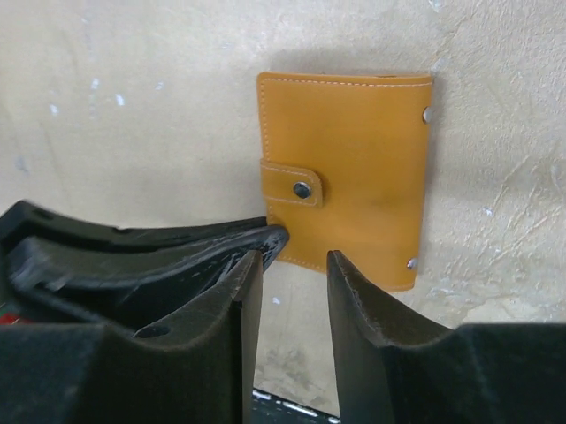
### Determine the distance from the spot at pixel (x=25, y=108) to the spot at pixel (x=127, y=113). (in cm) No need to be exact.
11 cm

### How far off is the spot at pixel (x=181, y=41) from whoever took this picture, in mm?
209 mm

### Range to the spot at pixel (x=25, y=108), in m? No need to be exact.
0.30 m

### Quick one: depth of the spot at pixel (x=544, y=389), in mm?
29 mm

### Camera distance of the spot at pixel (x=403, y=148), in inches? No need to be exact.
6 in

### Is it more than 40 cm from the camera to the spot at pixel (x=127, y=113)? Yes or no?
no

